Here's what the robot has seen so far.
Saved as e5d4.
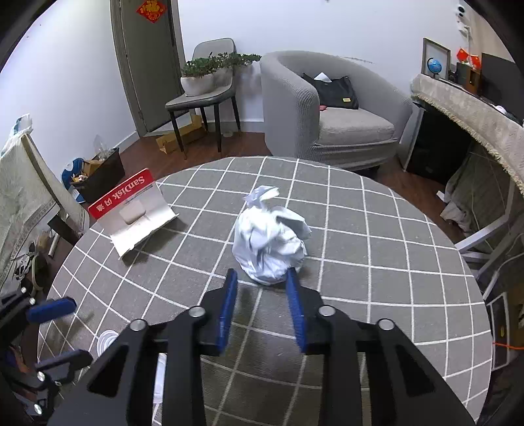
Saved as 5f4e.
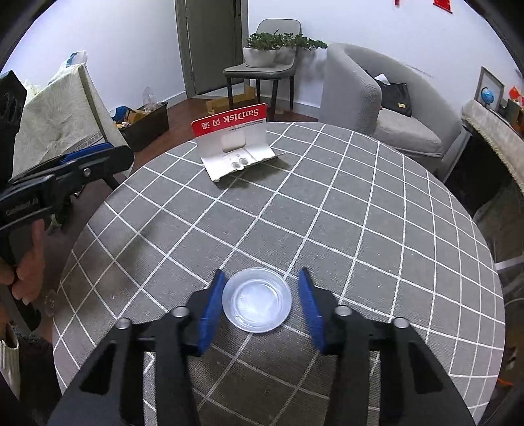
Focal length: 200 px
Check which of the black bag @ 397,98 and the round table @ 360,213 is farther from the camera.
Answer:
The black bag
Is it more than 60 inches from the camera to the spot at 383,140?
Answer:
No
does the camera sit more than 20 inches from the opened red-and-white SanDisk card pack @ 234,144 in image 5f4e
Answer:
No
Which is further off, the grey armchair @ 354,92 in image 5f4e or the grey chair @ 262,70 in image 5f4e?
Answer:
The grey chair
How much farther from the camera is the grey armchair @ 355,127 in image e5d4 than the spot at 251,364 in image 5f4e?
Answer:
25.3 inches
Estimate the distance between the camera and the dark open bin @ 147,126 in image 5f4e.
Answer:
46.7 inches
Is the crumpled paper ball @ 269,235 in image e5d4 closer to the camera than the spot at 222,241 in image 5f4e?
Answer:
Yes
